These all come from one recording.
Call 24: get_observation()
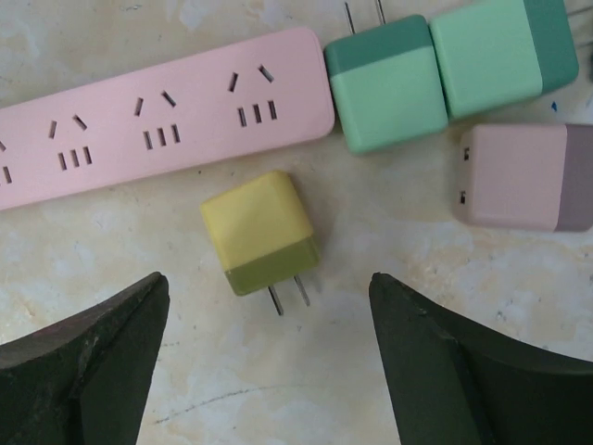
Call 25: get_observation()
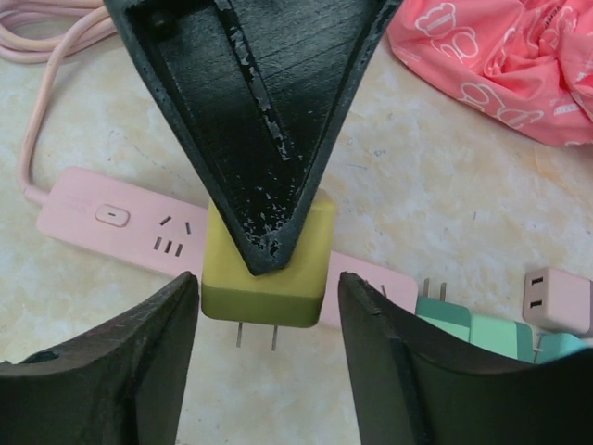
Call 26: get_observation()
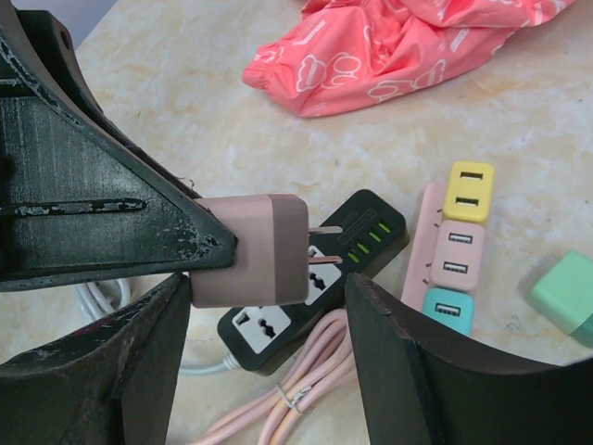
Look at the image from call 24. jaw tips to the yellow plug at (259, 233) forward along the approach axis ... 2.5 centimeters.
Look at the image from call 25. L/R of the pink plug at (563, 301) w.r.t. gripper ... Right.
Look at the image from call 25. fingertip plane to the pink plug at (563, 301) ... 5.9 centimeters.
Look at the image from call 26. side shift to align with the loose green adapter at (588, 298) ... Right by 18.5 centimeters.
